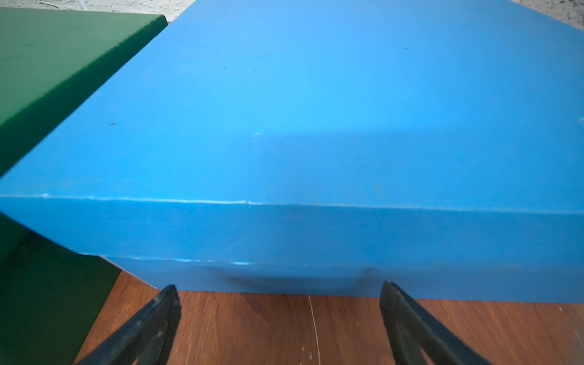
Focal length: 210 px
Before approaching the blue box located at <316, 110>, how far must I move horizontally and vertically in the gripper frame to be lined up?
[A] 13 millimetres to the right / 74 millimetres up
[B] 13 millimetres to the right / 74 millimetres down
[A] 13 millimetres to the right / 74 millimetres up
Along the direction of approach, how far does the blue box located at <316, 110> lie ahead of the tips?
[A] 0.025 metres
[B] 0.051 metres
[A] 0.025 metres
